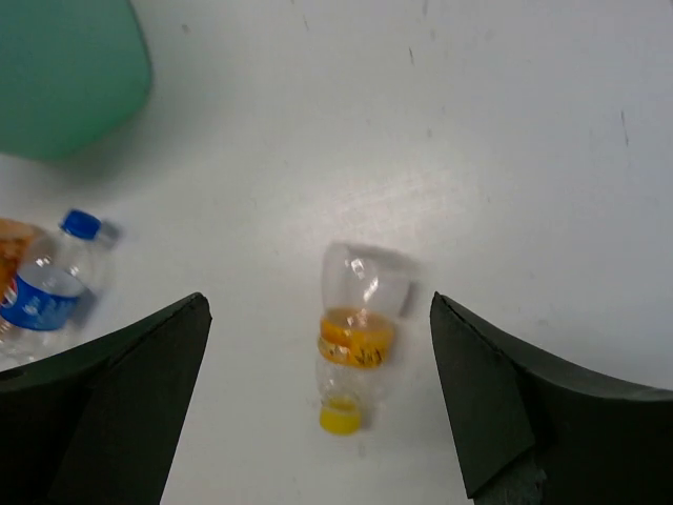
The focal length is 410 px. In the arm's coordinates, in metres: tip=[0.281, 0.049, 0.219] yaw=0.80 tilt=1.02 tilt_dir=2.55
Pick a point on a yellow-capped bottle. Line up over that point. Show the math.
Yellow-capped bottle: pixel (360, 335)
Spot straight below the gripper: (396, 303)
Offset right in the picture ~ -0.021 m
Offset up in the picture ~ -0.023 m
Picture right, in the arm's axes = (cos(yaw), sin(yaw)) = (cos(0.80), sin(0.80)) = (0.697, 0.717)
Picture up, in the arm's axes = (-sin(yaw), cos(yaw)) = (-0.717, 0.697)
Move = offset right * picture right + offset up * picture up = -0.021 * (0.697, 0.717) + (-0.023) * (-0.717, 0.697) = (0.002, -0.031) m
New position = tip + move = (0.281, 0.049) + (0.002, -0.031) = (0.283, 0.018) m
Length of the move = sqrt(0.002**2 + (-0.031)**2) = 0.031 m
Lined up before moving (within 0.02 m)? 0.031 >= 0.02, so no
